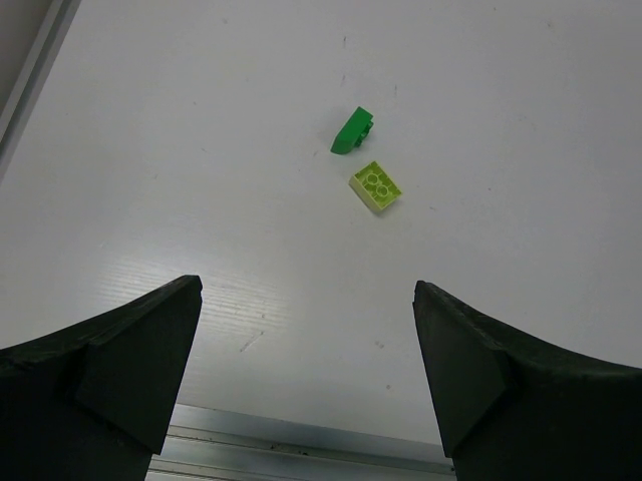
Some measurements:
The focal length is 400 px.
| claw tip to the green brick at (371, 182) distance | 11.4 inches |
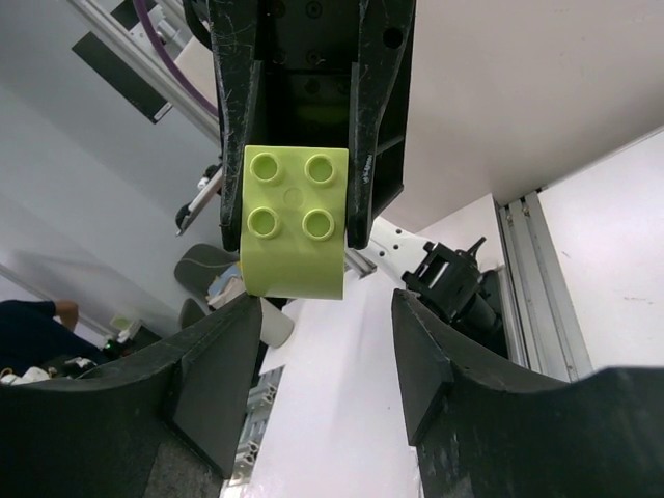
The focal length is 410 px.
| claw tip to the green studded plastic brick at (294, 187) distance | 1.9 inches |
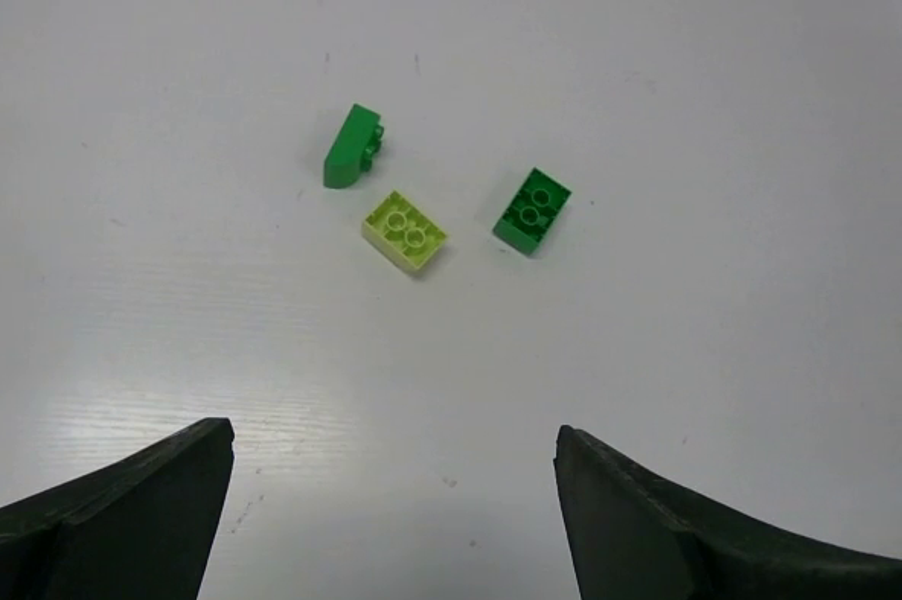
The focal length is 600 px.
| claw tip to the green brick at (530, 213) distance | 11.4 inches |
